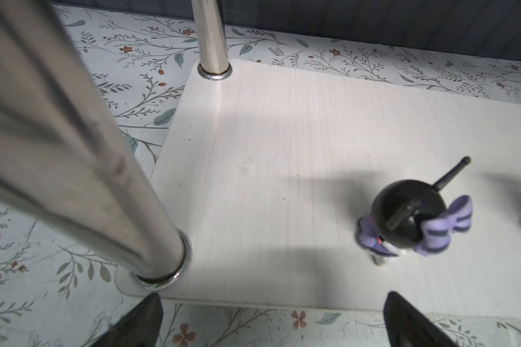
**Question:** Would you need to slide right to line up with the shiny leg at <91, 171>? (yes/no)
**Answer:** No

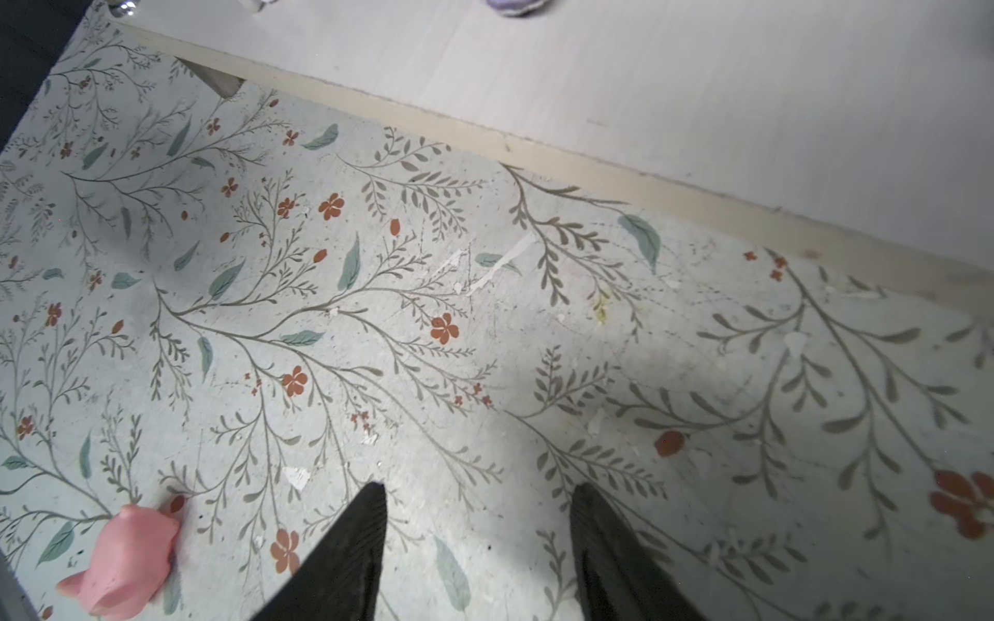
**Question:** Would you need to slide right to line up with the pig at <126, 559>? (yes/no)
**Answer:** No

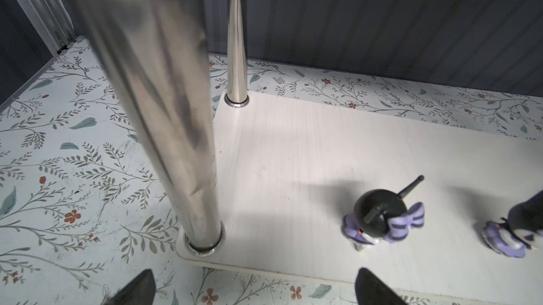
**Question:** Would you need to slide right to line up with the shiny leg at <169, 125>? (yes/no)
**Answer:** No

